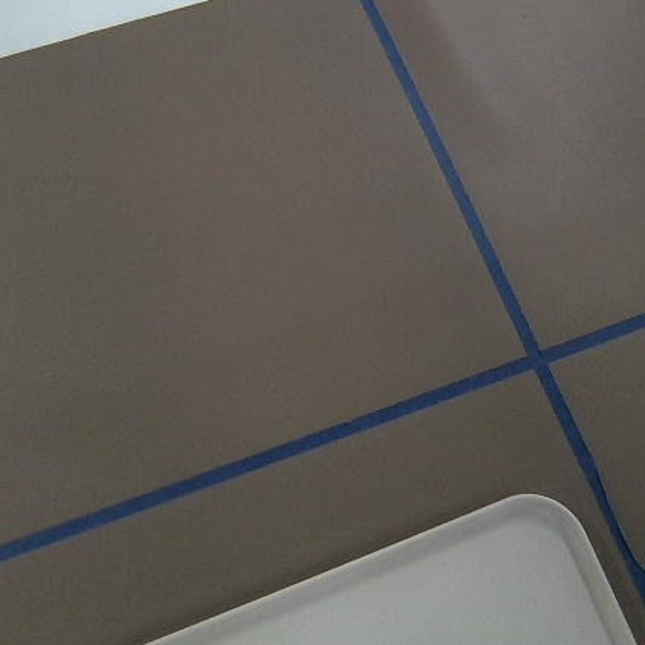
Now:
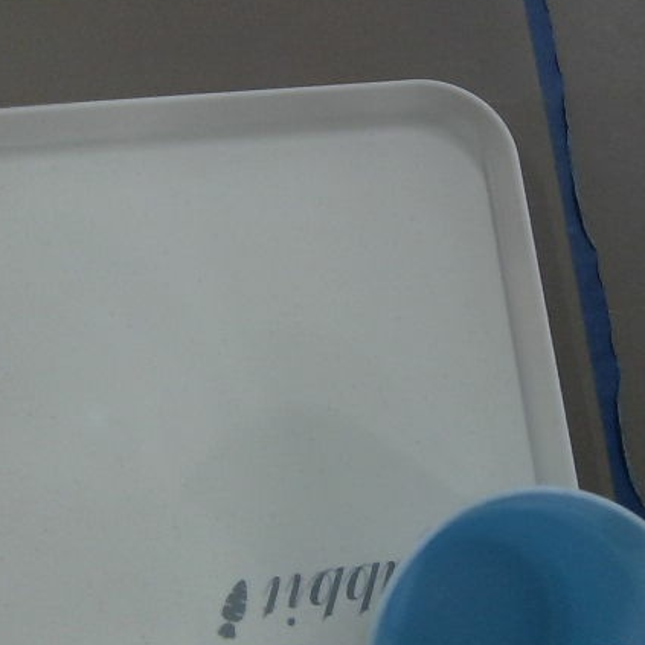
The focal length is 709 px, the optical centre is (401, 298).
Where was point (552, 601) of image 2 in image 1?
out of view
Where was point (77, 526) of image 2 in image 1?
out of view
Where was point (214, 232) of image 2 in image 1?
[416, 630]
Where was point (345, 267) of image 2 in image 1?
[501, 630]
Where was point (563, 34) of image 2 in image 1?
[583, 424]
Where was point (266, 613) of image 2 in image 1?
out of view
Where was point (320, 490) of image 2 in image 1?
out of view
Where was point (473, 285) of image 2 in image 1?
[581, 620]
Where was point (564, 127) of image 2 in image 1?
[603, 490]
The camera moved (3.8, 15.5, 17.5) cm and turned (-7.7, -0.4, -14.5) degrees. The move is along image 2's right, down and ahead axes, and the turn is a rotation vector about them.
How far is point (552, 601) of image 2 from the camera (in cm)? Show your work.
Match in image 1: out of view, so can't triangulate
Depth ≈ 21.6 cm
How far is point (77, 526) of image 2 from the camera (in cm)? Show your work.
Match in image 1: out of view, so can't triangulate
Depth ≈ 22.5 cm
